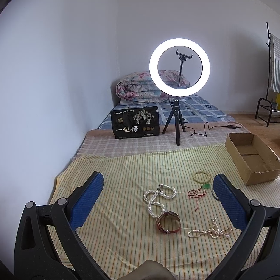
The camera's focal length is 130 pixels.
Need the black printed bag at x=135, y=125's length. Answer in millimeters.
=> Approximately 235 mm
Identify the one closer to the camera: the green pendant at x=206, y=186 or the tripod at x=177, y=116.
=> The green pendant
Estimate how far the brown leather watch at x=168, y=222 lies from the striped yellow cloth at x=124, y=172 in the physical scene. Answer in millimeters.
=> Approximately 233 mm
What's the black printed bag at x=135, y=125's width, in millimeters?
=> Approximately 143 mm
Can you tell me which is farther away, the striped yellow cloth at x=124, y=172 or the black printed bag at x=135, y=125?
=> The black printed bag
